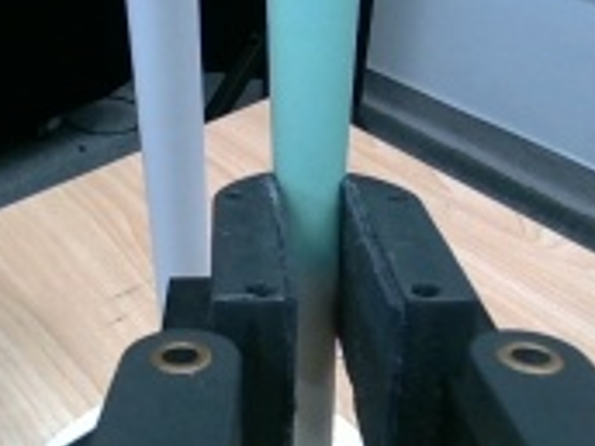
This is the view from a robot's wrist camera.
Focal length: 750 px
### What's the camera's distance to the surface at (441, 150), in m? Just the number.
1.856

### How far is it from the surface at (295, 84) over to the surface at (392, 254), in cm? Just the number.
2.3

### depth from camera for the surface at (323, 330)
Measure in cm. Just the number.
11.3

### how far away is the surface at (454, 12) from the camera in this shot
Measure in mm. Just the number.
1720

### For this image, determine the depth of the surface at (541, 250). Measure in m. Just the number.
0.564

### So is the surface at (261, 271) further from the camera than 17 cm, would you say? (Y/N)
N

